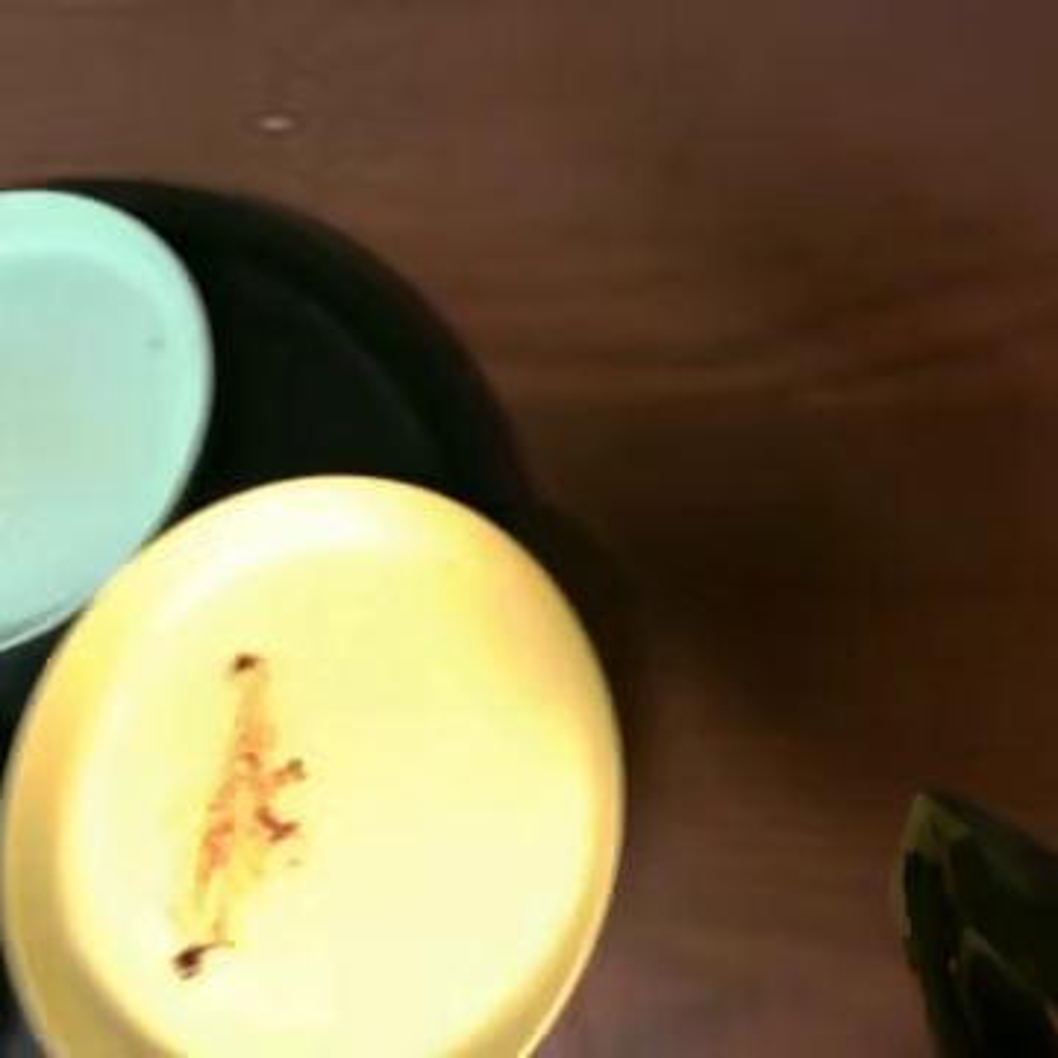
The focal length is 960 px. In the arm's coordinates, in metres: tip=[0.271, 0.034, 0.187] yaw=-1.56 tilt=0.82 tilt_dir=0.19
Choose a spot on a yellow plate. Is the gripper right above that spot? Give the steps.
Yellow plate: at (362, 733)
Spot straight below the gripper: (535, 892)
Offset right in the picture ≈ -0.050 m
Offset up in the picture ≈ 0.044 m
Picture right, in the arm's axes = (cos(yaw), sin(yaw)) = (cos(-1.56), sin(-1.56)) = (0.011, -1.000)
Picture up, in the arm's axes = (-sin(yaw), cos(yaw)) = (1.000, 0.011)
Move = offset right * picture right + offset up * picture up = -0.050 * (0.011, -1.000) + 0.044 * (1.000, 0.011) = (0.043, 0.050) m
Goal = tip + move = (0.271, 0.034) + (0.043, 0.050) = (0.314, 0.084) m
Distance to move = sqrt(0.043^2 + 0.050^2) = 0.066 m
Lined up (within 0.02 m)? 0.066 >= 0.02, so no
